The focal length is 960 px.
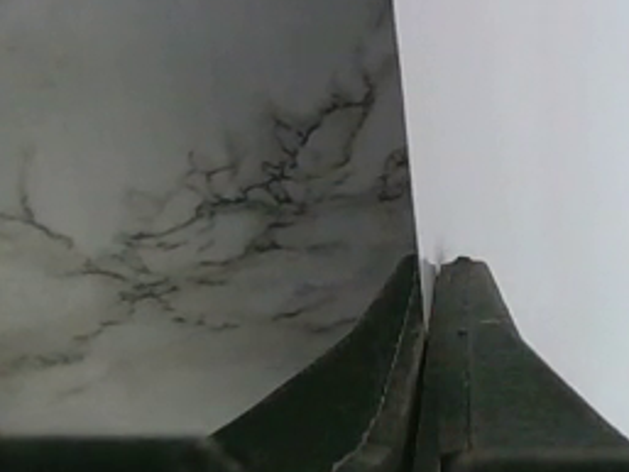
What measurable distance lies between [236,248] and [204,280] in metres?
0.01

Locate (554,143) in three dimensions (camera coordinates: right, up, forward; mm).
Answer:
(71, 28, 278)

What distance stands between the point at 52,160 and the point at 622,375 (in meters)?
0.20

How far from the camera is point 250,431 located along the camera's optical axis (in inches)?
3.37

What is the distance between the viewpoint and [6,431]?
10.43 inches

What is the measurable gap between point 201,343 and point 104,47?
0.282 ft

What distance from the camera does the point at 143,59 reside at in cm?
24.8

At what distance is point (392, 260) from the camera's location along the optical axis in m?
0.29

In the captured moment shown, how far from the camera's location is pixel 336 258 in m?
0.29

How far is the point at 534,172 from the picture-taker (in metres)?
0.28

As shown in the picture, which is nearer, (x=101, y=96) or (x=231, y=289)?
(x=101, y=96)

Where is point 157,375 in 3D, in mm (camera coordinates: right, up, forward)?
(-41, -37, 276)

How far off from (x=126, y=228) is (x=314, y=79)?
6.3cm

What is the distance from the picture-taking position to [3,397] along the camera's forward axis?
0.859 feet

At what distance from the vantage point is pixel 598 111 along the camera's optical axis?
28.5 centimetres

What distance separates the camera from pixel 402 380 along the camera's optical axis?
0.315ft

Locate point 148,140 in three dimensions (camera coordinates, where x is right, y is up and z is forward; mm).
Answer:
(-41, 25, 255)

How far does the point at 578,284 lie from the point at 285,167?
0.342 ft

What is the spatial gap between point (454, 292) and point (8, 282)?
0.16 meters
